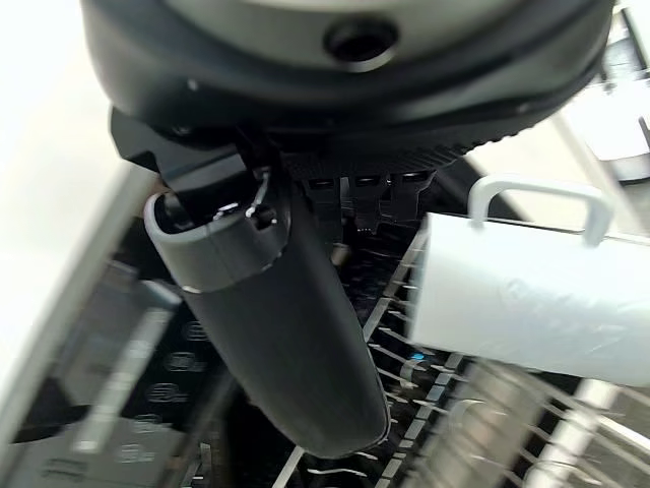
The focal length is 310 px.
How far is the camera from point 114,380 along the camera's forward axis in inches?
6.47

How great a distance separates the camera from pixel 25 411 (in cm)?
14.8

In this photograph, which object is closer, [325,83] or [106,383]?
[325,83]

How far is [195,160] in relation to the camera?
5.9 centimetres

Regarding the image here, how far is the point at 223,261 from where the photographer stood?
0.198 feet

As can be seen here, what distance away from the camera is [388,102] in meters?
0.05

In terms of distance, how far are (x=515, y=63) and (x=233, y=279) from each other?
0.192ft

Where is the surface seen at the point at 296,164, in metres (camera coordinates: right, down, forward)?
(-0.006, -0.019, 0.064)

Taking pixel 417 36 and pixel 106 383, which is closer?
pixel 417 36

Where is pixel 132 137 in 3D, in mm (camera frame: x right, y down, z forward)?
(-37, -23, 60)

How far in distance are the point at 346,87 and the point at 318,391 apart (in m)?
0.07

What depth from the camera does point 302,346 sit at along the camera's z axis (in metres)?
0.07

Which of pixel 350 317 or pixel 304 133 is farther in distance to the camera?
pixel 350 317

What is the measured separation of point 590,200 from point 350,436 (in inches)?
6.04

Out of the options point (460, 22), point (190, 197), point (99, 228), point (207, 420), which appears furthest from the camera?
point (207, 420)

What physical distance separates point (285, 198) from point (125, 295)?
0.461 ft

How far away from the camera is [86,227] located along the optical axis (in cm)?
14.5

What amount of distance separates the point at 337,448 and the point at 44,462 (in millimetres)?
173

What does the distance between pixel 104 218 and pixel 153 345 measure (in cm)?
7.2

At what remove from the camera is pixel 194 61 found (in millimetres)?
45

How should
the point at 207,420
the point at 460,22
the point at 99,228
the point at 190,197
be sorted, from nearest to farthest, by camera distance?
1. the point at 460,22
2. the point at 190,197
3. the point at 99,228
4. the point at 207,420

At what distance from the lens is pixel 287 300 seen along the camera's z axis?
6.6 cm

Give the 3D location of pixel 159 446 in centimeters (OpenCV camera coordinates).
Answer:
(-9.7, 11.3, 18.1)
